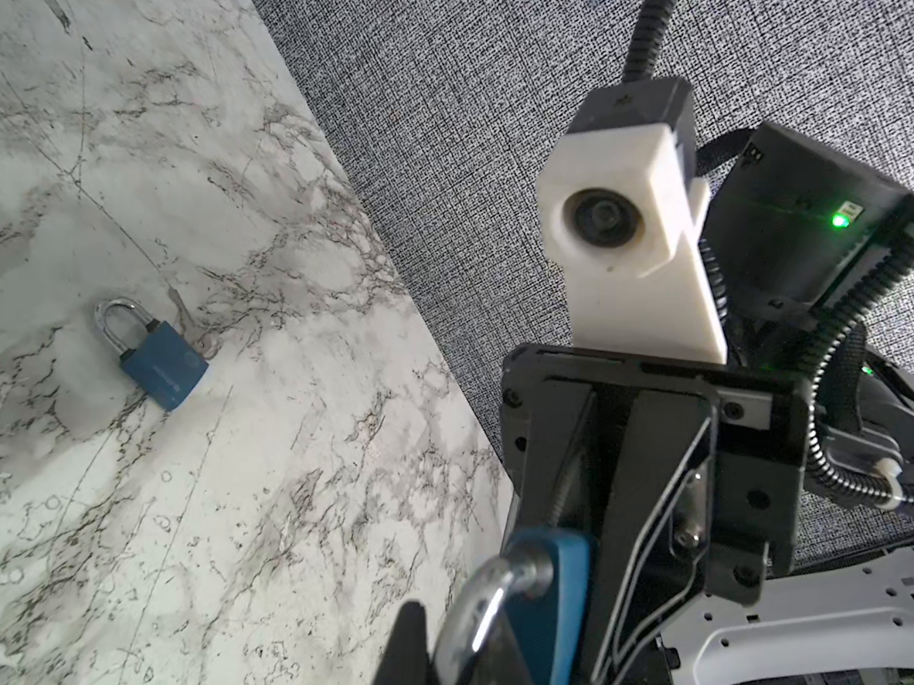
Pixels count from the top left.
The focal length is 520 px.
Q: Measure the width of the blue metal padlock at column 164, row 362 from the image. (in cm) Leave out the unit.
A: 3.4
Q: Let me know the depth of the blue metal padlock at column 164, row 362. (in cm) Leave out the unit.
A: 28.0
